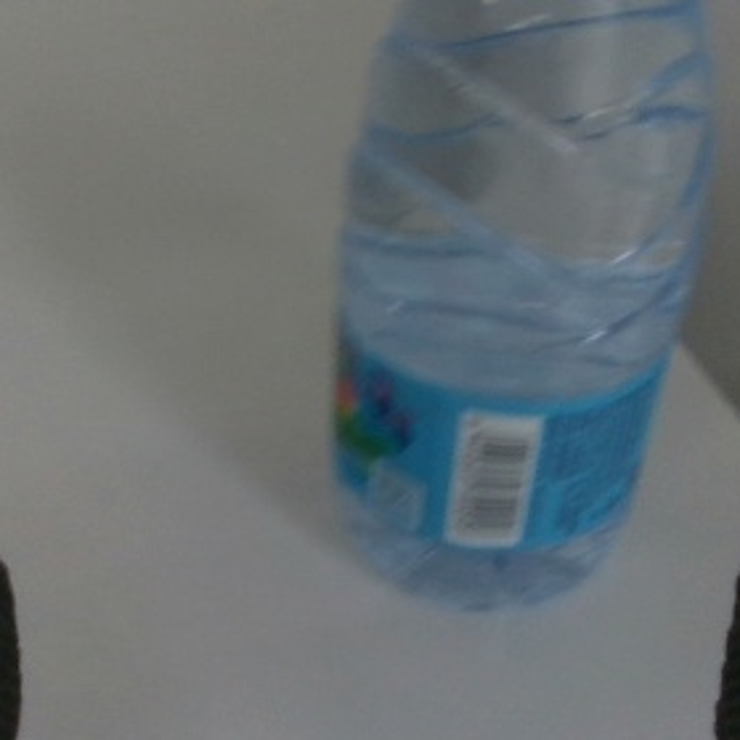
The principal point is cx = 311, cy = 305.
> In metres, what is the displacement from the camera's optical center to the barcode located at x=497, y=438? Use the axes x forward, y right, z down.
0.217, 0.034, 0.024
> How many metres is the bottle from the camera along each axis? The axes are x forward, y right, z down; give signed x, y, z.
0.192, 0.035, -0.024
